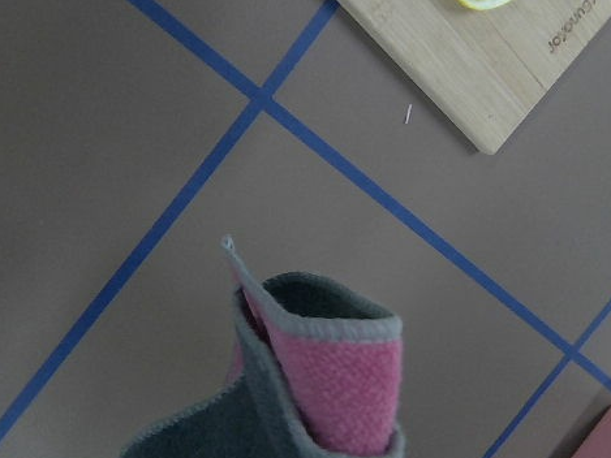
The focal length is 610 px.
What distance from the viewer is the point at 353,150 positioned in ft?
1.436

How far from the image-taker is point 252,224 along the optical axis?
16.95 inches

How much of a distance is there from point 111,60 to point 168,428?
0.243m

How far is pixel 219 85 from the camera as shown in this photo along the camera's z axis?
391 millimetres

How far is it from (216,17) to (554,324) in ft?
1.325

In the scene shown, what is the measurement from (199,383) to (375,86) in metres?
0.254

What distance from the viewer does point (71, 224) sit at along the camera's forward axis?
0.390m

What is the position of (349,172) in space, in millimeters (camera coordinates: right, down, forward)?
(32, -42, 442)

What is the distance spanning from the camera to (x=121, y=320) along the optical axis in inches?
16.61

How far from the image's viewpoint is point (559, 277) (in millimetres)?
543

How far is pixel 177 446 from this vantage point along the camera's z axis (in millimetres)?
203

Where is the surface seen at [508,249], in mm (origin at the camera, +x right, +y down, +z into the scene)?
(172, 17, 513)

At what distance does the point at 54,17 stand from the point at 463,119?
28.1cm

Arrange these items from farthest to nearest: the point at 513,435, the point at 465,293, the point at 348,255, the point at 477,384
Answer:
the point at 513,435 > the point at 477,384 > the point at 465,293 > the point at 348,255

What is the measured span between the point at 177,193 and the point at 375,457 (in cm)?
30.1

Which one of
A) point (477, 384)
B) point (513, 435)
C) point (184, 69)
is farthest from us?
point (513, 435)

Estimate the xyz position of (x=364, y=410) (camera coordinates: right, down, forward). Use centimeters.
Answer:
(1.2, 3.8, 12.9)

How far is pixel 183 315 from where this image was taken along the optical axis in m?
0.436

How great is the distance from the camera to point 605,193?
0.529 metres

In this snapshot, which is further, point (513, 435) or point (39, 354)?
point (513, 435)

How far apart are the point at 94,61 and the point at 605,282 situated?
477 mm

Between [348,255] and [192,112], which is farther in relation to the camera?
[348,255]

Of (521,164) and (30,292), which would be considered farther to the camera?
(521,164)
